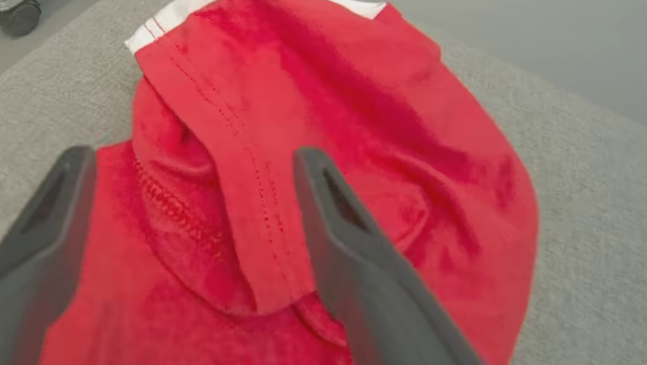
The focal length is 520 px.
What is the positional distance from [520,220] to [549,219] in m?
0.05

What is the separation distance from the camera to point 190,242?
0.529 feet

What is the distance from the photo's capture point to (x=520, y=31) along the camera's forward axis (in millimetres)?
585

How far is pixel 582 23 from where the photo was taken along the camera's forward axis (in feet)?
1.82

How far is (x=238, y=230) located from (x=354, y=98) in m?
0.08

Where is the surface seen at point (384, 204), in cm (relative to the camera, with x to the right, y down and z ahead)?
(2.1, 0.8, 19.9)

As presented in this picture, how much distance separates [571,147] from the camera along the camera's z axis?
296mm

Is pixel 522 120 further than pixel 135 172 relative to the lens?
Yes

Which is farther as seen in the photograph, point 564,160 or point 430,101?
point 564,160

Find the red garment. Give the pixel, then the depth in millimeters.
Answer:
[338, 110], 209 millimeters

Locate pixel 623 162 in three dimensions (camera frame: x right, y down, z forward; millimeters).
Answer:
(152, -12, 302)

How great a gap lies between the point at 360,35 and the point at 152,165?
0.321ft

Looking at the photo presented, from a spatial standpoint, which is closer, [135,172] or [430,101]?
[135,172]

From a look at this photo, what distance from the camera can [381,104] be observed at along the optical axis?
0.21 metres

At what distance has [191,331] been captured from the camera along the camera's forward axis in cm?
15.9

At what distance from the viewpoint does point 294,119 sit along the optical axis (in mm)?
198

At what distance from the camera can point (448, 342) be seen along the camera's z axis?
0.07m
